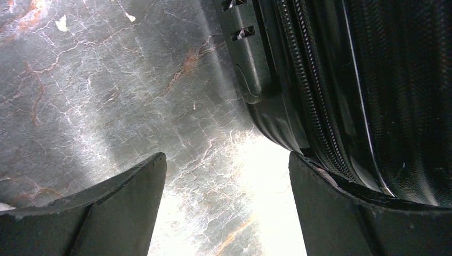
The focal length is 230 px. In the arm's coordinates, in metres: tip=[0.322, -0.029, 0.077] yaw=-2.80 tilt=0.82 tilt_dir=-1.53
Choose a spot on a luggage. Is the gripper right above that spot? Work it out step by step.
Luggage: pixel (342, 64)
Spot straight below the gripper: (205, 141)
Offset right in the image ≈ 0.036 m
Offset up in the image ≈ 0.051 m
Image right, in the arm's axes = (cos(yaw), sin(yaw)) = (cos(-2.80), sin(-2.80)) = (-0.942, -0.335)
Image up, in the arm's axes = (-sin(yaw), cos(yaw)) = (0.335, -0.942)
Move = offset right × image right + offset up × image up = 0.036 × (-0.942, -0.335) + 0.051 × (0.335, -0.942) = (-0.017, -0.060) m
New position = tip + move = (0.322, -0.029) + (-0.017, -0.060) = (0.305, -0.089) m
Length of the move = √((-0.017)² + (-0.060)²) = 0.062 m
Lined up (within 0.02 m)? 0.062 ≥ 0.02, so no
